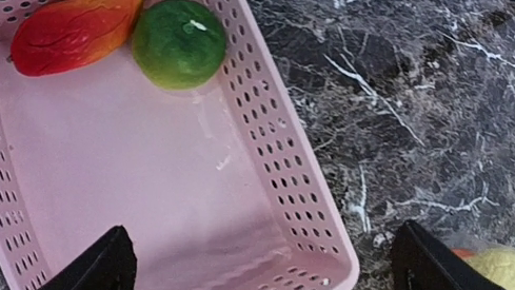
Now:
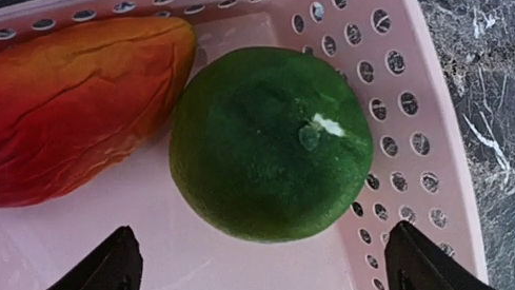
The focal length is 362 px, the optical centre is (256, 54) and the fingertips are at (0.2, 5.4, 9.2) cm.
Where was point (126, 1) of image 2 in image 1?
out of view
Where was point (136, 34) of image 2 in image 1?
out of view
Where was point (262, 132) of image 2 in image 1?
[167, 26]
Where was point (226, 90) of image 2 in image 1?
[154, 13]
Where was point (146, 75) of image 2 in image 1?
[121, 9]
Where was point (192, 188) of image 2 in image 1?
[141, 57]
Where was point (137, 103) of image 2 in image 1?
[117, 20]
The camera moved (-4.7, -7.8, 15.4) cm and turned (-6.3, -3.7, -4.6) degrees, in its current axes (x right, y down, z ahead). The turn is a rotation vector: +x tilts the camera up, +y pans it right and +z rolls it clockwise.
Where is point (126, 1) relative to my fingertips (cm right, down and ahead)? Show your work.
Match in image 1: out of view, so can't triangulate
Depth by eye ≈ 12.0 cm
Right of the camera ≈ -4.5 cm
Down from the camera ≈ -1.8 cm
From the fingertips = (right, down, depth) − fingertips = (-4.5, -1.8, 12.0) − (0.2, 5.4, 9.2) = (-4.7, -7.2, 2.8) cm
Would closing now pinch that exact spot? no
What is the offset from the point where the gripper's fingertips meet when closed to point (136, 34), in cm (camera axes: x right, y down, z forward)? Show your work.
Match in image 1: out of view, so can't triangulate
Depth by eye ≈ 11.3 cm
Right of the camera ≈ -3.9 cm
Down from the camera ≈ -0.6 cm
From the fingertips = (right, down, depth) − fingertips = (-3.9, -0.6, 11.3) − (0.2, 5.4, 9.2) = (-4.1, -6.0, 2.1) cm
Would closing now pinch that exact spot? no
